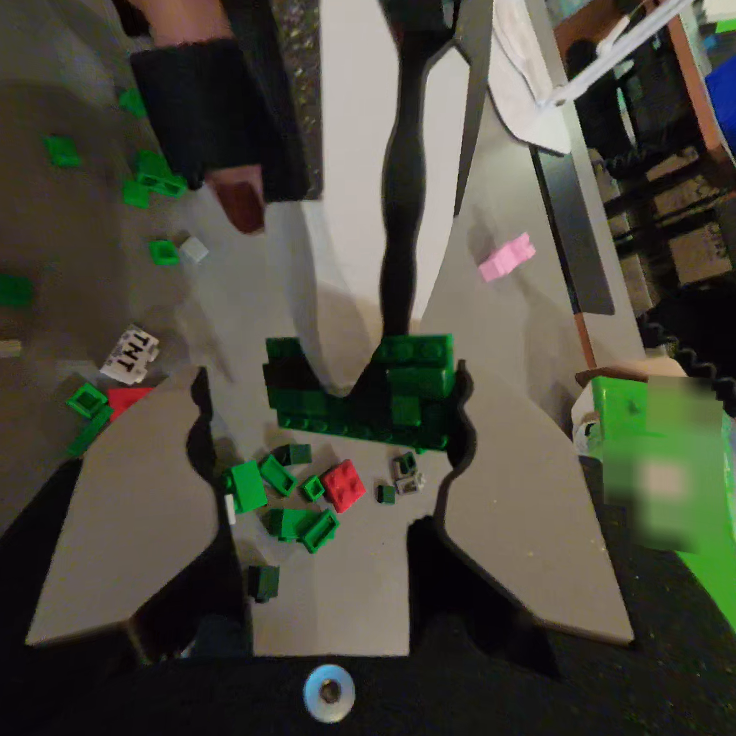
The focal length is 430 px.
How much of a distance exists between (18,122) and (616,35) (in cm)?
40.3

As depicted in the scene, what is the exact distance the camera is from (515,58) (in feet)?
1.45

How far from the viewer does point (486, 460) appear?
8.9 centimetres

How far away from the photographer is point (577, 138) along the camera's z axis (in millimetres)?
548

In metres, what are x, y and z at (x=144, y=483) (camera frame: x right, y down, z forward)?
(-0.043, 0.022, 0.078)

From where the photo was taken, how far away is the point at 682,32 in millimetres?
1403

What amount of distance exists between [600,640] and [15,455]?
13.7 cm

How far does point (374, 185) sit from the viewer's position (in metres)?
0.10

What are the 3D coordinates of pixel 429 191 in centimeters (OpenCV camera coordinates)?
(1.6, -4.7, 12.1)

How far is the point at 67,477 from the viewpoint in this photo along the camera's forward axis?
7.8cm

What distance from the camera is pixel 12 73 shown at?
0.14 m

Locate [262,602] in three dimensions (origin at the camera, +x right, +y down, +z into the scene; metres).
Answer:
(-0.036, 0.079, 0.139)

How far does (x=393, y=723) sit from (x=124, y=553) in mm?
47

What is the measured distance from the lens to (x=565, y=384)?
361 mm

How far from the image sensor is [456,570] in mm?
69

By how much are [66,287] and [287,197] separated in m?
0.09
